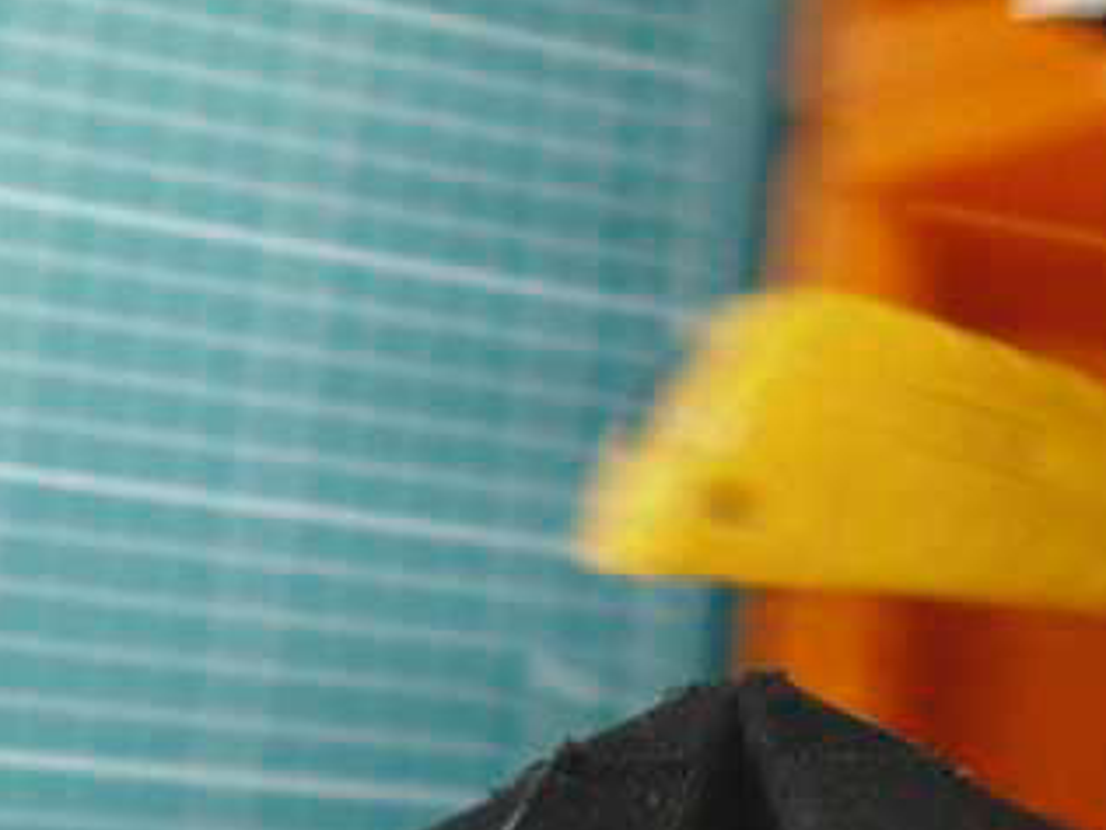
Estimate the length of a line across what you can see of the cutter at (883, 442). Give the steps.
Physical span ≈ 3.3 cm
Endpoints: (872, 591), (894, 302)
Span in the image = sqrt((894 - 872)^2 + (591 - 302)^2) = 290 px
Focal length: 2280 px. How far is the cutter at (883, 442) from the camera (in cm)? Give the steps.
Depth = focal length * physical span / span in the image = 2280 * 3.3 / 290 = 25.9 cm
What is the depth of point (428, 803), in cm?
40.8
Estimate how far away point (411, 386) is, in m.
0.416
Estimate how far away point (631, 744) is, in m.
0.133
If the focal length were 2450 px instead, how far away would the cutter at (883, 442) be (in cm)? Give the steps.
Depth = focal length * physical span / span in the image = 2450 * 3.3 / 290 = 27.9 cm
